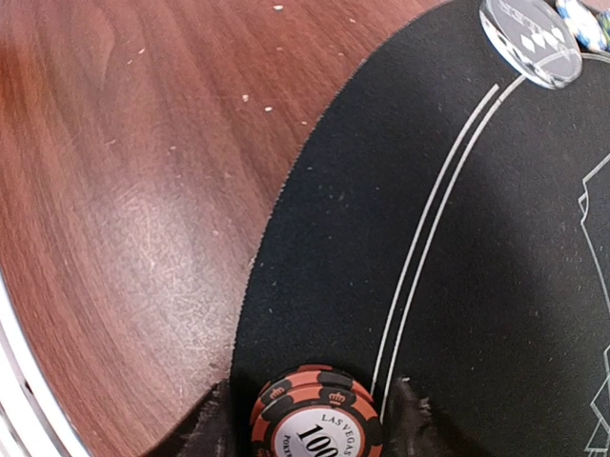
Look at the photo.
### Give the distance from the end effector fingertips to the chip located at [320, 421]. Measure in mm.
around 11 mm

